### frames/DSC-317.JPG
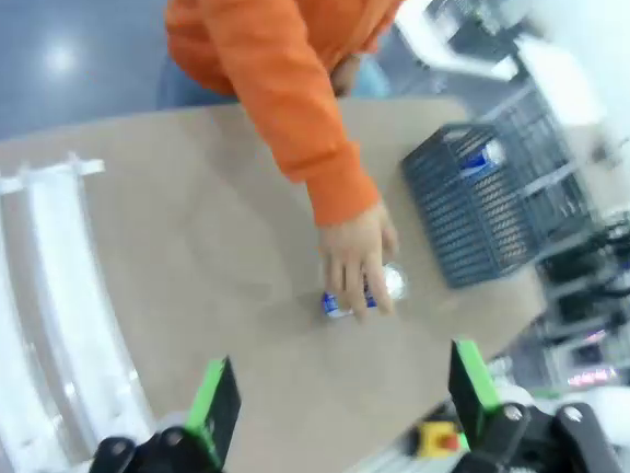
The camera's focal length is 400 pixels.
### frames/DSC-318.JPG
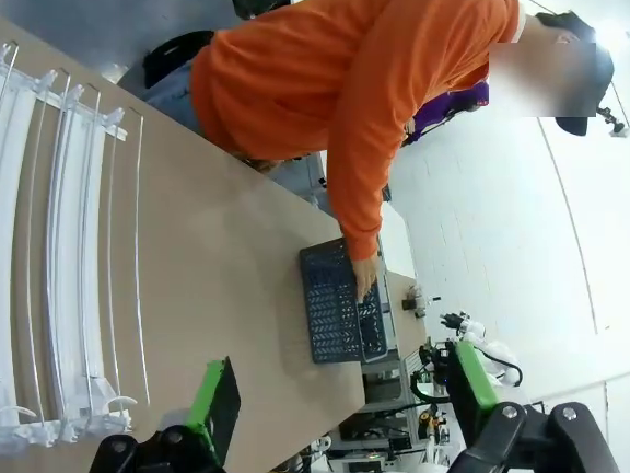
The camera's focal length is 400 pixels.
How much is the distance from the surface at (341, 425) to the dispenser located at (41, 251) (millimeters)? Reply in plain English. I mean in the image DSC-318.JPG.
I get 2898 mm.

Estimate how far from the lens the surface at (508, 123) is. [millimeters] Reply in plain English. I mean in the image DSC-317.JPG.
It's 2852 mm away.

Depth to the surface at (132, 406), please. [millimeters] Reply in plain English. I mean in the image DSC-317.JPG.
Close to 397 mm.

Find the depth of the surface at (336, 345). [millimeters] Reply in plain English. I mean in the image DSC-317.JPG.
About 570 mm.

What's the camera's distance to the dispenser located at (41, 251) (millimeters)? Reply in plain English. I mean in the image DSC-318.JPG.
It's 344 mm away.

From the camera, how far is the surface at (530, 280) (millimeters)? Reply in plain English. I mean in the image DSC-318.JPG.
Its depth is about 3979 mm.

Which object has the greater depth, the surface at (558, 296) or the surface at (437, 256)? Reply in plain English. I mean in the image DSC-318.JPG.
Looks like the surface at (437, 256).

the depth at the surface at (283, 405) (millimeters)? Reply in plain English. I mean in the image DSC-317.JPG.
Around 498 mm.

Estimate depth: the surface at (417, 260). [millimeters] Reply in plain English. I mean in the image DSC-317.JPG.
Somewhere near 708 mm.

